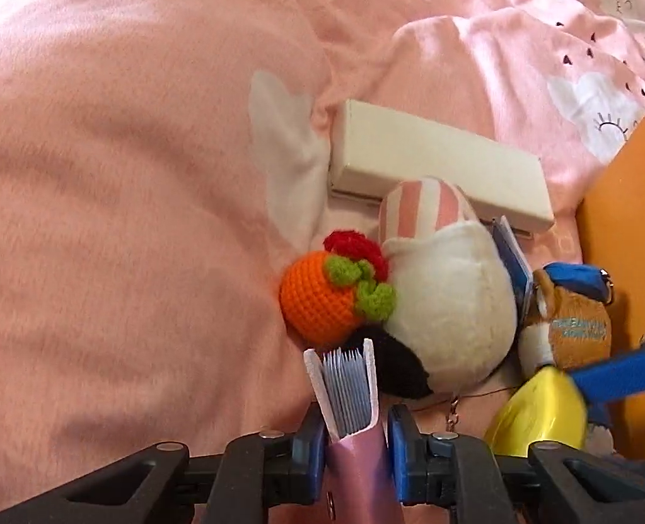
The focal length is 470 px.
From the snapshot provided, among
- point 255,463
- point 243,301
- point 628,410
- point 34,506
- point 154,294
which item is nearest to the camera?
point 34,506

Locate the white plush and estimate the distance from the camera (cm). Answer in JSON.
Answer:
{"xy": [449, 312], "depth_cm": 20.4}

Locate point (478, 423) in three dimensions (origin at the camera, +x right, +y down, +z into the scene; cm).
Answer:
(8.4, 8.6, 23.2)

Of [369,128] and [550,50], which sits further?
[550,50]

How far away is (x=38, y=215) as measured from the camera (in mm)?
107

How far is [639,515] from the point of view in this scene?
0.183ft

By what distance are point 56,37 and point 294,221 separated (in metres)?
0.132

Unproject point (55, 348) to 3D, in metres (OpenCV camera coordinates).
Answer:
(-0.064, 0.018, 0.098)

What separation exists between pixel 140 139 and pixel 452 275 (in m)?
0.142

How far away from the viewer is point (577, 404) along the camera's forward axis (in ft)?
0.629

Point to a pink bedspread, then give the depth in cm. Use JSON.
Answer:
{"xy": [121, 147], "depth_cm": 13.4}

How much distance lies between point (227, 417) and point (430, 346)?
103 mm

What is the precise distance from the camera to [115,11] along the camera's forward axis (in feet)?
0.515

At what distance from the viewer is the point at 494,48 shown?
1.183 ft

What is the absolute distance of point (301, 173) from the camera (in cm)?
22.9

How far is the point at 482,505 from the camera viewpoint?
69 millimetres

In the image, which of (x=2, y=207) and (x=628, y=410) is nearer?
(x=2, y=207)

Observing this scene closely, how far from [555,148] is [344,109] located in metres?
0.185

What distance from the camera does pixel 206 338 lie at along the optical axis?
143 mm
